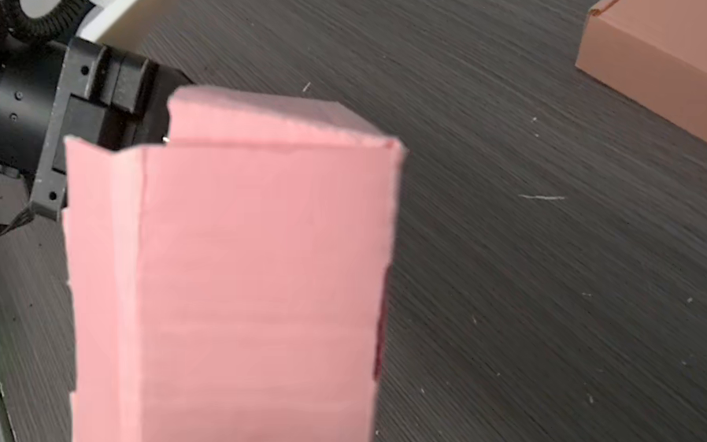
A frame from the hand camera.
[request] Range to the spot at pixel (377, 317)? Answer in a sentence.
[reply] From the viewpoint of this photo, the spot at pixel (377, 317) is 9.2 centimetres away.
[request] Camera-to-spot at pixel (609, 325) range? Answer in a sentence.
[reply] Looking through the camera, the spot at pixel (609, 325) is about 33.6 centimetres away.
[request] Say whether the spot at pixel (173, 354) is located less than 4.5 centimetres from the camera that shot this.
[reply] No
[request] Need the closer of the spot at pixel (13, 322) and the spot at pixel (659, 429) to the camera. Answer in a sentence.
[reply] Comparing the spot at pixel (13, 322) with the spot at pixel (659, 429), the nearer to the camera is the spot at pixel (659, 429).
[request] What's the distance to the spot at pixel (562, 210) from the camera position? Answer in a sentence.
[reply] The image puts the spot at pixel (562, 210) at a depth of 37.1 centimetres.
[request] Let me know the depth of the spot at pixel (461, 258). Answer in a sentence.
[reply] From the lens, the spot at pixel (461, 258) is about 36.2 centimetres away.
